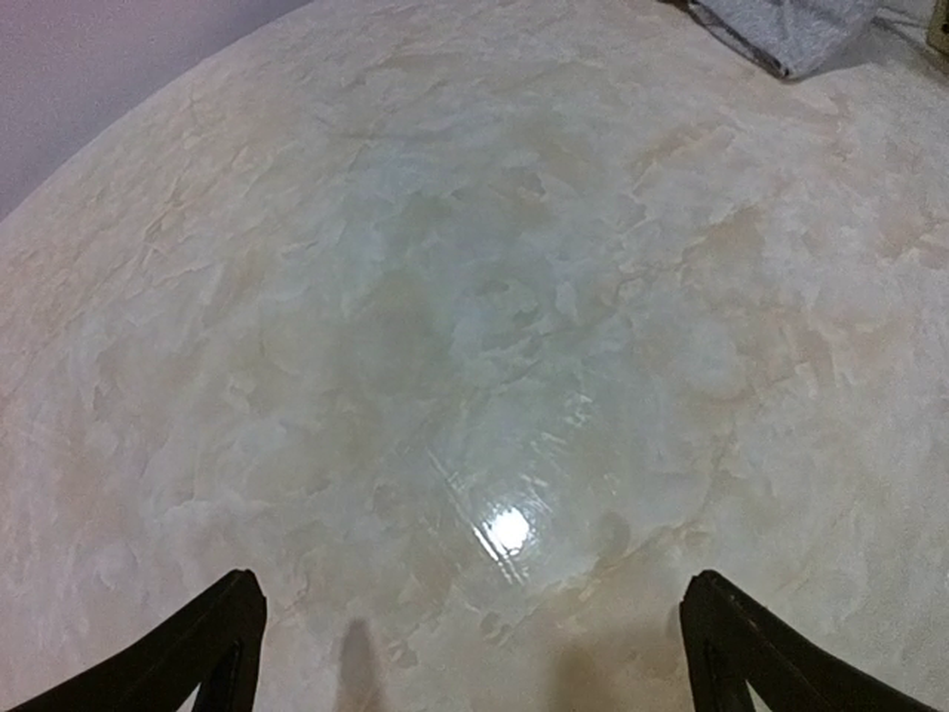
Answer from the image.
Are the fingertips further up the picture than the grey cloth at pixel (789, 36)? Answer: No.
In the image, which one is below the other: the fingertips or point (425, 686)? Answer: Point (425, 686).
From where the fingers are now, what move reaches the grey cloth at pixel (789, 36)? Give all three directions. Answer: 205 millimetres to the right, 170 millimetres up and 240 millimetres forward.
